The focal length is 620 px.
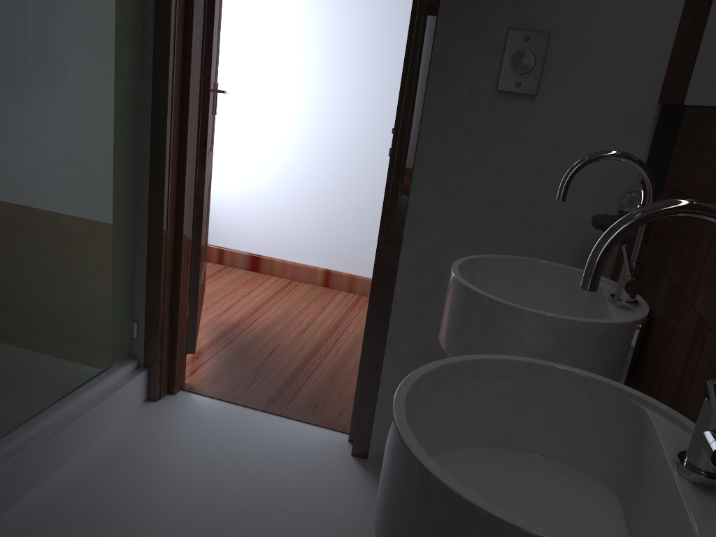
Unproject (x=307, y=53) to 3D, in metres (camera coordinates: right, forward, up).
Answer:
(-0.28, 3.39, 1.18)

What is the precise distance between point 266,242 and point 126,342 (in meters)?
1.64

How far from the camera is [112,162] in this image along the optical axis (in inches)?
75.1

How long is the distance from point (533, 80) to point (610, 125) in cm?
24

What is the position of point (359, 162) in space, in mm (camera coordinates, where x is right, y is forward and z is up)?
(6, 3479, 594)

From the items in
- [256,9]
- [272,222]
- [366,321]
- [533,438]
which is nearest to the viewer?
[533,438]

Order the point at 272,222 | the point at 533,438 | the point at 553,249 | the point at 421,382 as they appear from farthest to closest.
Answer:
the point at 272,222 → the point at 553,249 → the point at 533,438 → the point at 421,382

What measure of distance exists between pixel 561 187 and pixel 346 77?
232 centimetres

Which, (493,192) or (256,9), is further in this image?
(256,9)

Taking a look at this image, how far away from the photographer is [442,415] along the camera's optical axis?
92 centimetres

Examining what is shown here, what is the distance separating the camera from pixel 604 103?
1643 millimetres

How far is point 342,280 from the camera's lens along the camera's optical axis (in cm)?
366

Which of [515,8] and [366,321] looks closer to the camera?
[515,8]

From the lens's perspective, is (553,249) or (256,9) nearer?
(553,249)

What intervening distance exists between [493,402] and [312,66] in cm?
282

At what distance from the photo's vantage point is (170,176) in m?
2.06

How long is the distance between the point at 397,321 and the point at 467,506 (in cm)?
136

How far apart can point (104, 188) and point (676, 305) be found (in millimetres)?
1588

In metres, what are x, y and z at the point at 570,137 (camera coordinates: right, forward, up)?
(0.58, 1.69, 0.36)

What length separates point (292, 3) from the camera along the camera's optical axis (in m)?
3.35

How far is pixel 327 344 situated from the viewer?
2948 mm

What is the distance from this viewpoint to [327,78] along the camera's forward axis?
3401 mm

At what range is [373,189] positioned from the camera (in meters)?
3.50
